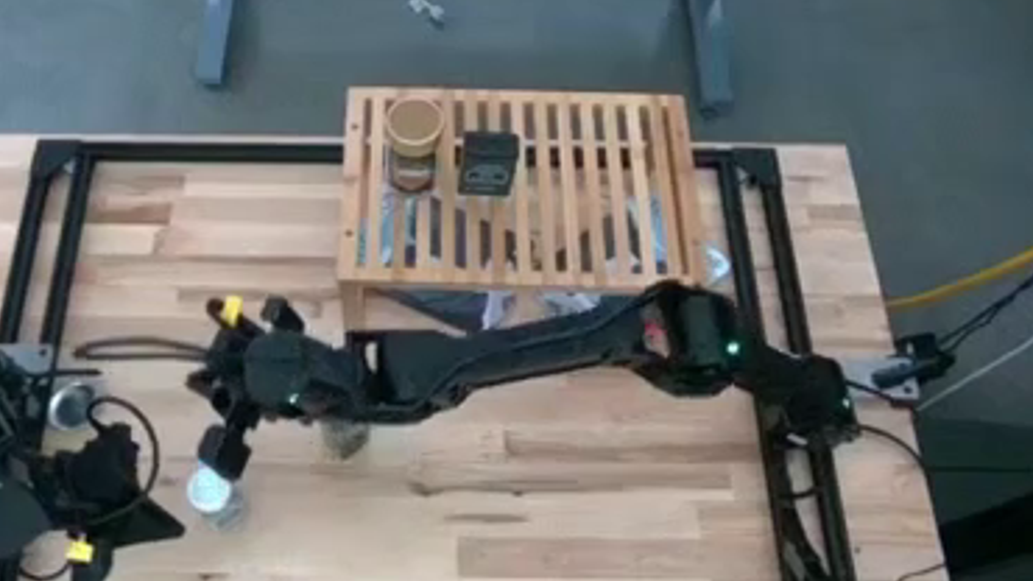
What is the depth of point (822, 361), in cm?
92.0
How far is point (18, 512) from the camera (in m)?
0.719
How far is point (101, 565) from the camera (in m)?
0.765
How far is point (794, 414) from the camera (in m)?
0.909
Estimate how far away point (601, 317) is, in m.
0.728
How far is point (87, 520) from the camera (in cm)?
81.6
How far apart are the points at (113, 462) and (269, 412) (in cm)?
14.5
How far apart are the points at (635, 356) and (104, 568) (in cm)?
48.3
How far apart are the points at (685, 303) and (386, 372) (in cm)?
26.2
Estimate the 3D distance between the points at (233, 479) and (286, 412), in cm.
7.8
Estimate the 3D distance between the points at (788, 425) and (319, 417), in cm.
49.2
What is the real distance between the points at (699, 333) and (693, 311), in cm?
2.1
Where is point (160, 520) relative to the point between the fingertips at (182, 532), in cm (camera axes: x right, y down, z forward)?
-1.7, -1.6, -2.1
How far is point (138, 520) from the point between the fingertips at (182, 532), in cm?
5.9
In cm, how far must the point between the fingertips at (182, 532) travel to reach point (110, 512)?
9.0
